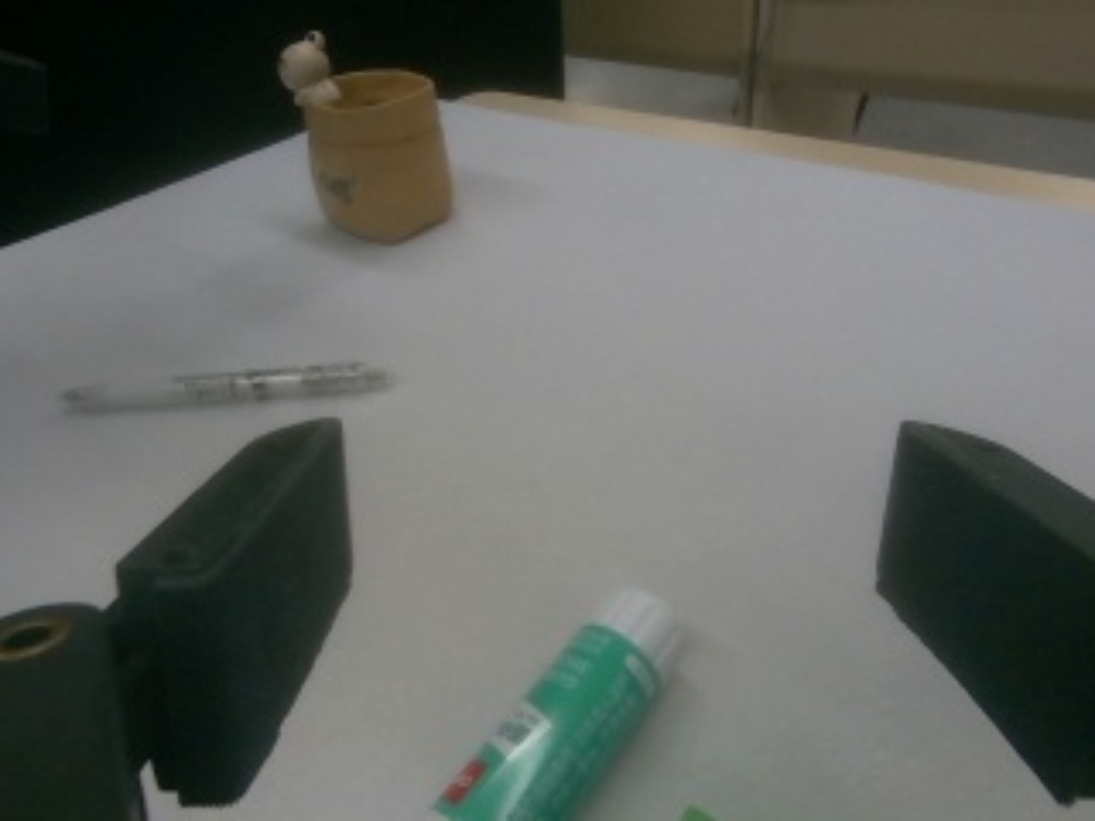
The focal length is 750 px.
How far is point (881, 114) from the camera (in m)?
2.369
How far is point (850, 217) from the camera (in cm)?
39.9
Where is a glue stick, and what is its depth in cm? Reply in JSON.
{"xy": [566, 709], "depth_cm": 16.5}
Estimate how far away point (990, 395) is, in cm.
27.5
